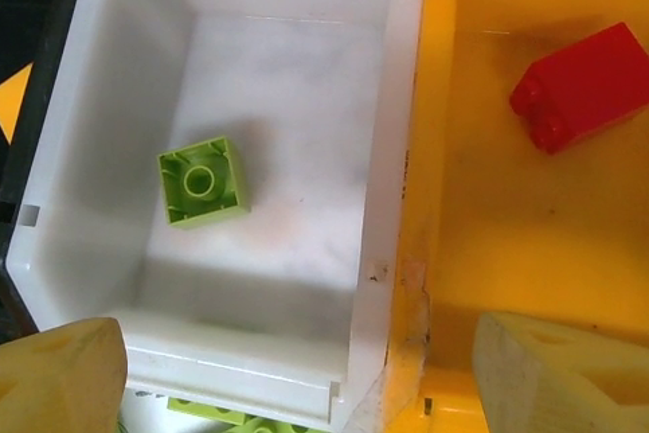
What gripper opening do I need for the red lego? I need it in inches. 1.3
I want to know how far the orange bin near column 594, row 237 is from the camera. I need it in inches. 8.1
